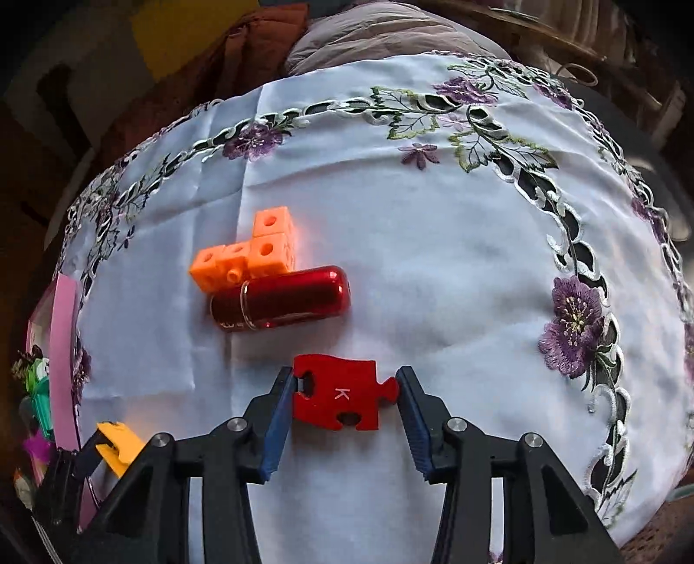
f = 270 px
- i need the depth for pixel <304, 191>
a: 0.167 m b: 0.080 m c: 0.730 m d: 0.350 m
- a
- Estimate the distance that separates pixel <424, 489> and pixel <267, 286>.
a: 0.083 m b: 0.189 m c: 0.287 m d: 0.125 m
- d
- How far away from the viewer does pixel <205, 147> sit?
a: 0.334 m b: 0.131 m c: 0.210 m d: 0.533 m
- c
- Next, the distance between pixel <191, 354> and pixel <368, 491>.
a: 0.127 m b: 0.227 m
- a
- quick q: pixel <277, 504> farther from cam than pixel <191, 354>?
a: No b: Yes
- a
- I need to know: is pixel <368, 491> over 0.06 m from the camera?
a: Yes b: No
- a
- Would pixel <267, 286> be more than 0.09 m from the camera in this shot?
a: No b: Yes
- b
